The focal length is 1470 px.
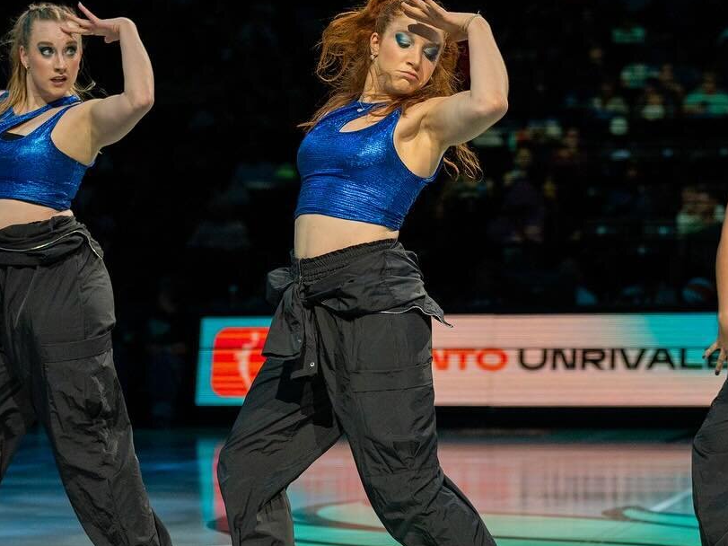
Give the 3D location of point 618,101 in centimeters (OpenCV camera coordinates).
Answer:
(235, -158, 1365)

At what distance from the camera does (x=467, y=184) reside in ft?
43.5

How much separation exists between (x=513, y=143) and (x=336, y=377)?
1005 cm

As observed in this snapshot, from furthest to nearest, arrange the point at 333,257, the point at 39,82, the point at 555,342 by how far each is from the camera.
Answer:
the point at 555,342 > the point at 39,82 > the point at 333,257

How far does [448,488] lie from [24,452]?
6.70m

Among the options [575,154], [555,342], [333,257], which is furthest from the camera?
[575,154]

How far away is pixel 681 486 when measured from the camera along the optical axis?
7.70 m

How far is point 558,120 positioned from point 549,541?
8193 mm

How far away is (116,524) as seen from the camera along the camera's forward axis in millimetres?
4186

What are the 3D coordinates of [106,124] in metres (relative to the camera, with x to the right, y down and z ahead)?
(-0.73, -0.42, 4.18)

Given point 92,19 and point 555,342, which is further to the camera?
point 555,342

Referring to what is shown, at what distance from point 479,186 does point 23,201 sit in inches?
360

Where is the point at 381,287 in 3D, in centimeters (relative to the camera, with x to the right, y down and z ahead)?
(4, 4, 359)

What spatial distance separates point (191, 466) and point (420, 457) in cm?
540

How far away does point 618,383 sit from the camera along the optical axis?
10.8 meters

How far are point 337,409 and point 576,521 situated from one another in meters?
3.13

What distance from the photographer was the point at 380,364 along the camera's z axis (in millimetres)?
3562

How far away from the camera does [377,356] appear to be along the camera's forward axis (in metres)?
3.56

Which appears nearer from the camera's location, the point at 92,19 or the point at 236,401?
the point at 92,19

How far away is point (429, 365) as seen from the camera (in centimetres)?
370

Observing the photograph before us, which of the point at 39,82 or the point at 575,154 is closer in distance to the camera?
the point at 39,82

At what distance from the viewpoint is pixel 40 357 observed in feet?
13.6

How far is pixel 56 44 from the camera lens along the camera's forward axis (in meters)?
4.42
